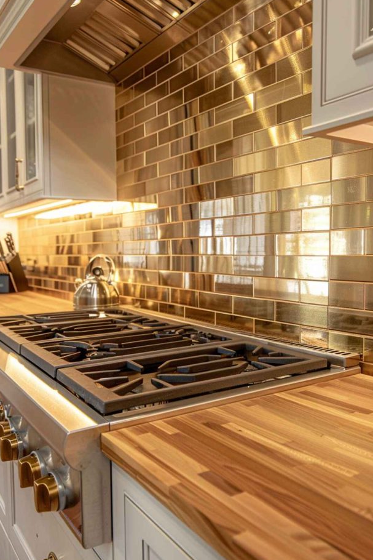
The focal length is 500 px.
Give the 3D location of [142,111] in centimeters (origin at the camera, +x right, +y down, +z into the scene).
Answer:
(-17, -66, 197)

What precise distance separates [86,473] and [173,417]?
154 mm

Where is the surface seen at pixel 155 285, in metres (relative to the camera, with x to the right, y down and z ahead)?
(-0.12, 0.02, 1.95)

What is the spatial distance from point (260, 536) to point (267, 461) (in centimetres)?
16

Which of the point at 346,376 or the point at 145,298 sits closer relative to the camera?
the point at 346,376

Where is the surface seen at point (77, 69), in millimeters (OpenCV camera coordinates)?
(-436, -844, 2016)

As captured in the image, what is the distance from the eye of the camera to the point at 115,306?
6.64 ft

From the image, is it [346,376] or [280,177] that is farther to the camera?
[280,177]

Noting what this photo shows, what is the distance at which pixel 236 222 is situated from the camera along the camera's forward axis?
59.2 inches

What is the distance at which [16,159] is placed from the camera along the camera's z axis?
2421 millimetres

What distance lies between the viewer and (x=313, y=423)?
0.77 metres

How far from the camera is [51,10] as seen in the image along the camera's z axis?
55.4 inches

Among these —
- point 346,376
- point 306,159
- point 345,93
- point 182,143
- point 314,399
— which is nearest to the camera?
point 345,93

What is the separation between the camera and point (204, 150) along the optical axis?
63.7 inches

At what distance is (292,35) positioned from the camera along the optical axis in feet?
4.12

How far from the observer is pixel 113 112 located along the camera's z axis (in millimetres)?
2180

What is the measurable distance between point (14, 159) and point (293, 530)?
95.4 inches

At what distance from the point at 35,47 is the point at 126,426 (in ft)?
5.00

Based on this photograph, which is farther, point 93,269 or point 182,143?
point 93,269

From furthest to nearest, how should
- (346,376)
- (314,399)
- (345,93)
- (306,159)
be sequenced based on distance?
(306,159) > (346,376) > (314,399) > (345,93)

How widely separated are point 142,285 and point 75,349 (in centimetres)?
84

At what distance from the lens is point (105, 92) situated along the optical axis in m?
2.15

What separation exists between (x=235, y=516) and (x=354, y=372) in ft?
2.11
